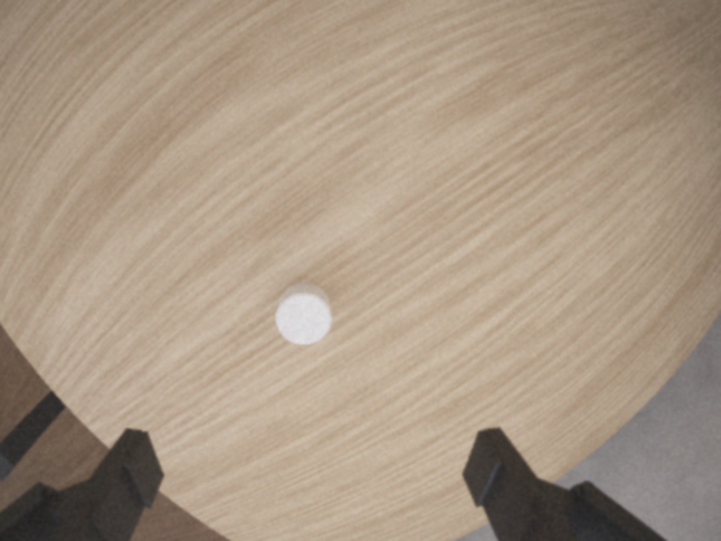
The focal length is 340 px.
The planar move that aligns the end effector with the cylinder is 0.5 cm to the left and 0.4 cm up.
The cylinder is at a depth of 20.8 cm.
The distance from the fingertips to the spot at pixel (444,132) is 20.8 cm.
